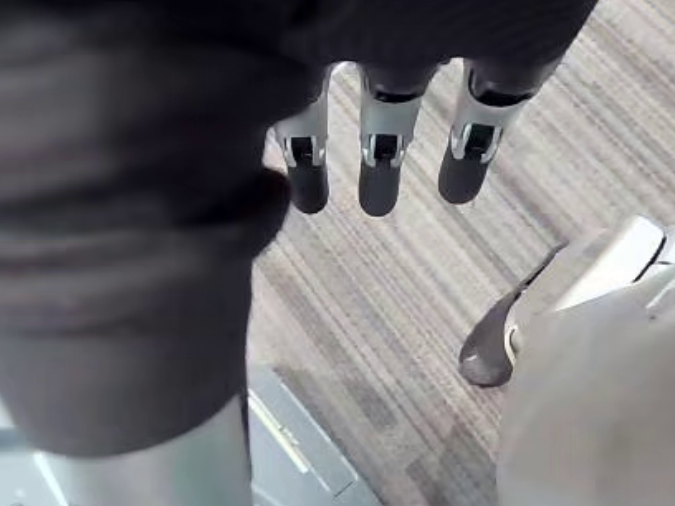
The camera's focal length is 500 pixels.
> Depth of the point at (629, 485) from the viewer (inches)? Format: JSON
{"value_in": 5.0}
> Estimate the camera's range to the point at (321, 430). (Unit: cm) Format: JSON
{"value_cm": 59.6}
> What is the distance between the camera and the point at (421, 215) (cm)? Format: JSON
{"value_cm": 61.0}
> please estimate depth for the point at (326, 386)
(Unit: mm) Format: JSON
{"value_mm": 607}
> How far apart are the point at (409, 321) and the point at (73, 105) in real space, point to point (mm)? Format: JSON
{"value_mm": 565}
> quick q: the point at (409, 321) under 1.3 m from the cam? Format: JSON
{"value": true}
